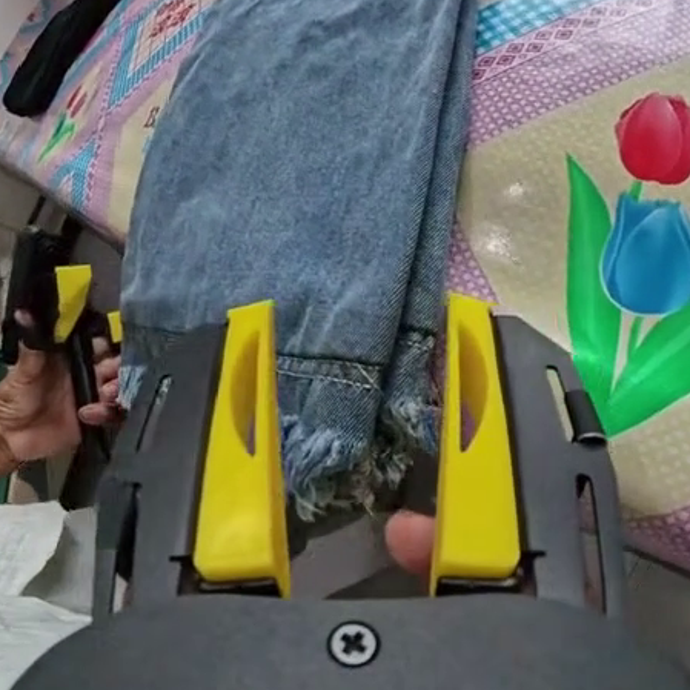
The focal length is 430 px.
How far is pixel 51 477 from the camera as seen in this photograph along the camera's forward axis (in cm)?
135.5

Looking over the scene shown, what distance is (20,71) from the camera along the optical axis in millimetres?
747

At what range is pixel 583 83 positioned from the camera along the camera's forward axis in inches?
6.85

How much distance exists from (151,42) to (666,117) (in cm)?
61.0

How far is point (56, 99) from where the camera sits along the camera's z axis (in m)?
0.678

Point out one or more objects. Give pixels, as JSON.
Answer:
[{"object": "jeans", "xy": [320, 91]}]

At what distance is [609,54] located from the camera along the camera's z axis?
169 millimetres

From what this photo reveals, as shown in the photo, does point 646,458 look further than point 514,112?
No

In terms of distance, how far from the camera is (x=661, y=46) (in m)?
0.153

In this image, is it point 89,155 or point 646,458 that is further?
point 89,155

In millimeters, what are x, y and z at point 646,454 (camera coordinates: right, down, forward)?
(112, 42, 136)

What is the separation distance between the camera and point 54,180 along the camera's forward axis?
1.681 ft

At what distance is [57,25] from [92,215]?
74.9 cm

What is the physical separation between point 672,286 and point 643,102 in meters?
0.094

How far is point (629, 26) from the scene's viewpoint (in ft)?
0.538

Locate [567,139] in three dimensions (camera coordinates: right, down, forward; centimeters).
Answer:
(10.5, -9.7, 17.4)

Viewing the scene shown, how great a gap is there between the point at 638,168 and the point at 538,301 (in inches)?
3.07

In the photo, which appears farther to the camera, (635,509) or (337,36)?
(337,36)
